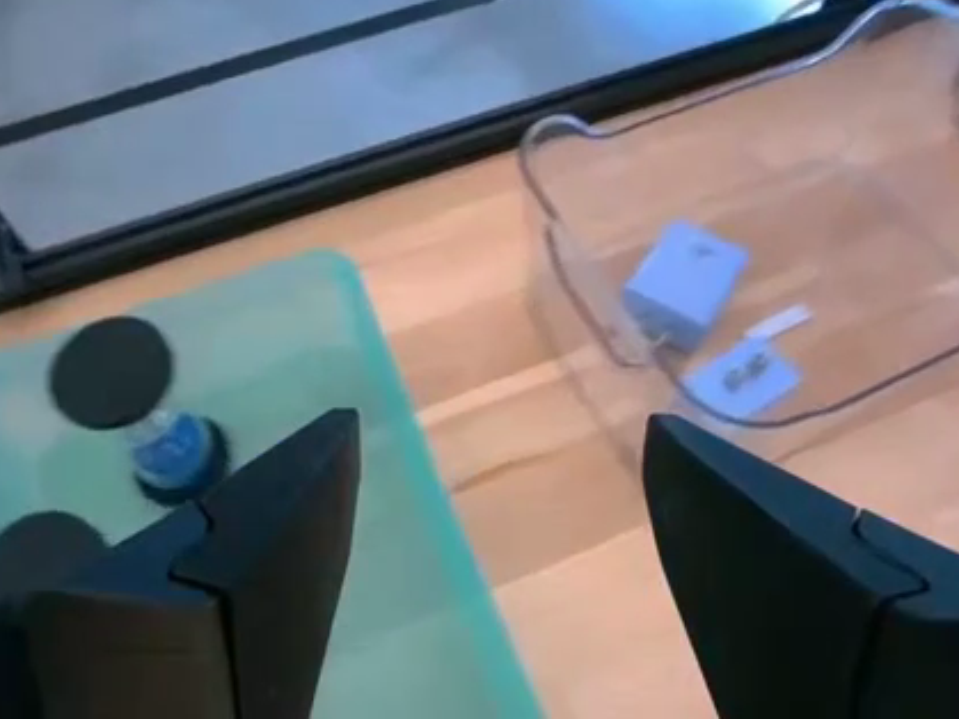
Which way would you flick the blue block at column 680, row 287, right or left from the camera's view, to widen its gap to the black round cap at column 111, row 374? Right.
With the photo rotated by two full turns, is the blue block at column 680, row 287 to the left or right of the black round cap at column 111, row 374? Right.
